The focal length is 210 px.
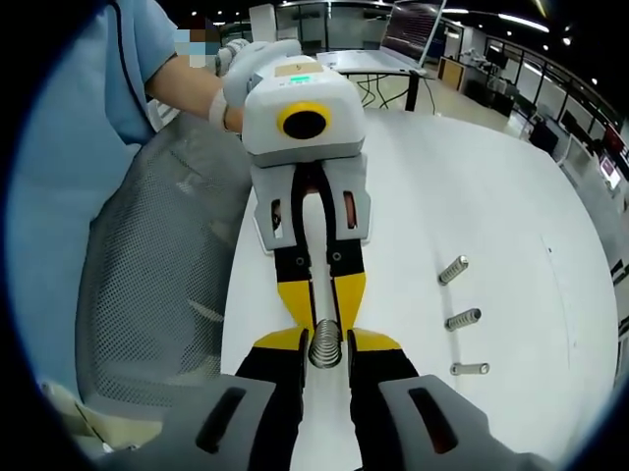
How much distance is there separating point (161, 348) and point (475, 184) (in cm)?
55.7

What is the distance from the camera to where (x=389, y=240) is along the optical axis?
0.26 meters

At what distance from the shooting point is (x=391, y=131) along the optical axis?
41.7 centimetres

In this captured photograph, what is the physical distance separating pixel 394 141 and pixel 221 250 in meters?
0.39

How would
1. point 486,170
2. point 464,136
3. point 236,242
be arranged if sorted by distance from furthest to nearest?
point 464,136, point 486,170, point 236,242

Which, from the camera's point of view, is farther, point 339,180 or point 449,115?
point 449,115

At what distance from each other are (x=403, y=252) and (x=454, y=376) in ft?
0.56

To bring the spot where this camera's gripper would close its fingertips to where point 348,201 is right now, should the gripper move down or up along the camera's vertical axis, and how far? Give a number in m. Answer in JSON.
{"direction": "up", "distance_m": 0.088}

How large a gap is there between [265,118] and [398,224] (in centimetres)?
23.7

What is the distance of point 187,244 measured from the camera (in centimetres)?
23.3

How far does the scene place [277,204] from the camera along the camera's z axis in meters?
0.14

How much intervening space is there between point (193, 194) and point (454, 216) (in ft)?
1.30

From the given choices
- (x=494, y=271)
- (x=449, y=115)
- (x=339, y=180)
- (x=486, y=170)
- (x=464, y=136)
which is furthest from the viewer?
(x=449, y=115)

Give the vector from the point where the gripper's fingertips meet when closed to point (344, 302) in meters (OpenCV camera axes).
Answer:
(0.011, -0.017, 0.016)

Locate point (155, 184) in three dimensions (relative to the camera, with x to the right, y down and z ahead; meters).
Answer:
(-0.216, -0.071, 0.197)

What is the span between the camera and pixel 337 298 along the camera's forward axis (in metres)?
0.14

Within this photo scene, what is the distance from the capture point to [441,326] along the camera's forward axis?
0.651 feet

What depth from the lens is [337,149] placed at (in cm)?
11.4

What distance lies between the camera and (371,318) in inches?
8.35

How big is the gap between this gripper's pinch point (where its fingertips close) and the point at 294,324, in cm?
9.9

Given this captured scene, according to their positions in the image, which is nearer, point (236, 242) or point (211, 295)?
point (211, 295)

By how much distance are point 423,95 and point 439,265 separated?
3511 mm

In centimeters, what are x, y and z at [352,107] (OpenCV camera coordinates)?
(1.4, -6.4, 8.5)

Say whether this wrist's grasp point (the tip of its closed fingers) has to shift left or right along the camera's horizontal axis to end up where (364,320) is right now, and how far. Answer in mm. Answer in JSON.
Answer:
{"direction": "right", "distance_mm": 40}

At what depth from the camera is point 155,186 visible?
0.20 meters

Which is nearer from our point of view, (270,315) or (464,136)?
(270,315)

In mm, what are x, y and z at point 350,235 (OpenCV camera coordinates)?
(19, -3, 143)
